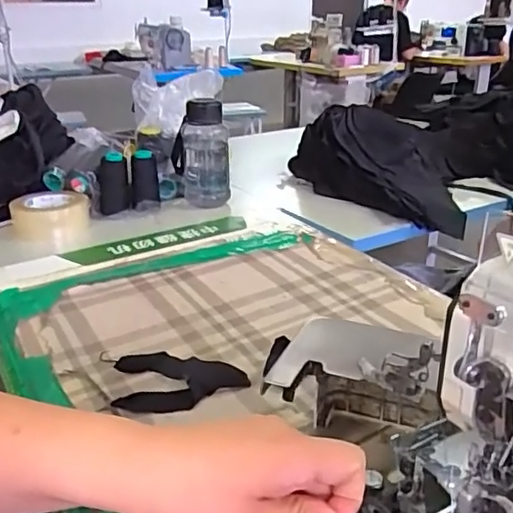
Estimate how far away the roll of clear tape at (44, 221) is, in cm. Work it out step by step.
Opposite edges: (10, 220), (90, 220)
True size: about 13.5 cm
Size in the image = 90 - 10 = 80 px
Focal length: about 590 px
Distance from the camera = focal length * true size / size in the image = 590 * 13.5 / 80 = 99.6 cm
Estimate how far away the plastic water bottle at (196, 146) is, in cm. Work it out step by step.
Opposite edges: (197, 98), (201, 208)
True size: about 20.1 cm
Size in the image = sqrt((201 - 197)^2 + (208 - 98)^2) = 110 px
Distance from the camera = focal length * true size / size in the image = 590 * 20.1 / 110 = 107.8 cm
